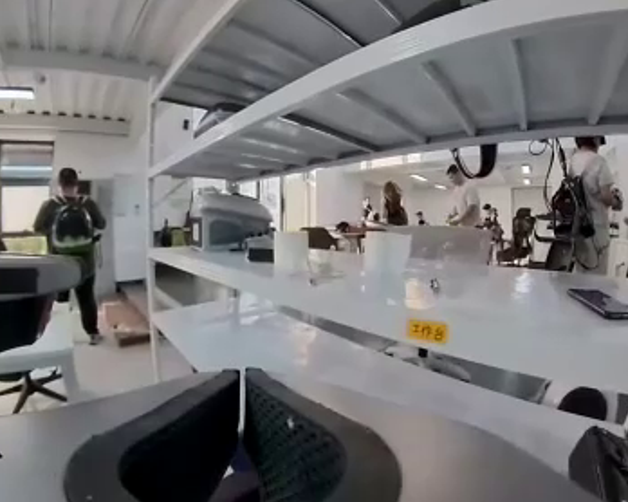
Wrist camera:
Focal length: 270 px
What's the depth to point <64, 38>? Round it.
The depth is 137 centimeters.
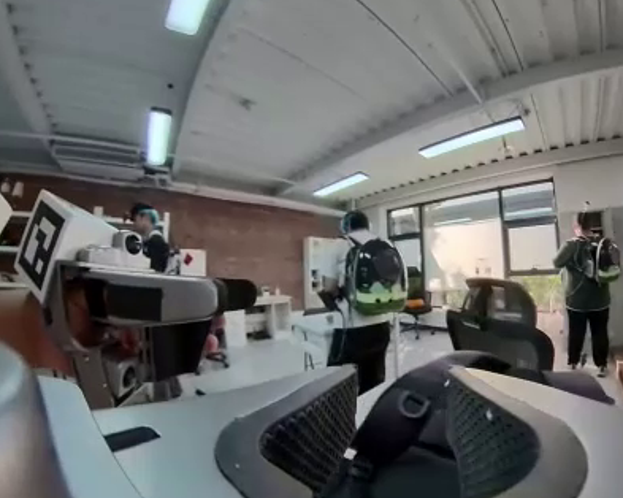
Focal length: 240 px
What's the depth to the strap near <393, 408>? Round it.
The depth is 25 centimeters.
